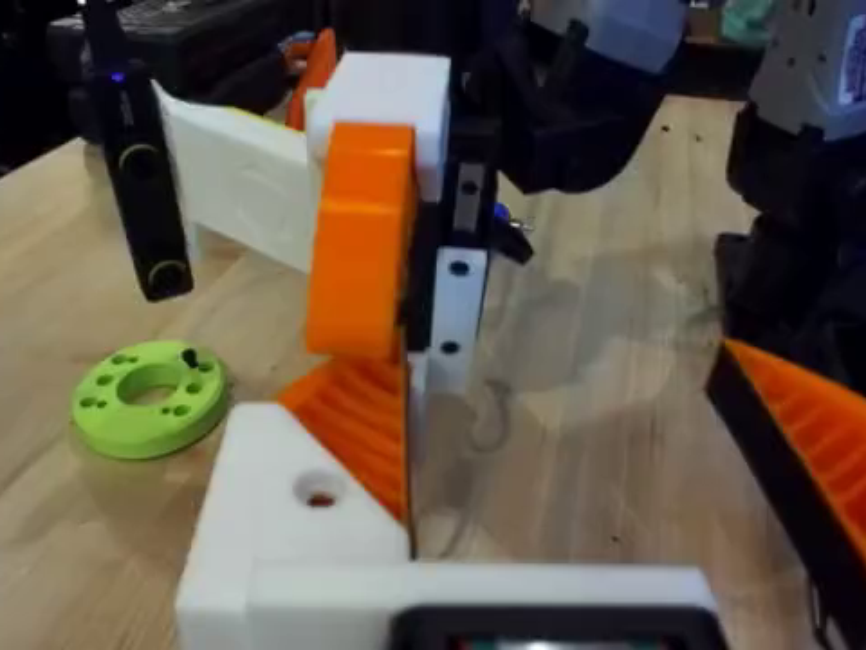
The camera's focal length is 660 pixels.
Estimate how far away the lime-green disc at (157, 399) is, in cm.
38.4
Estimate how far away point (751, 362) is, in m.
0.19
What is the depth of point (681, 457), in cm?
37.6
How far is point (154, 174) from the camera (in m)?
0.30
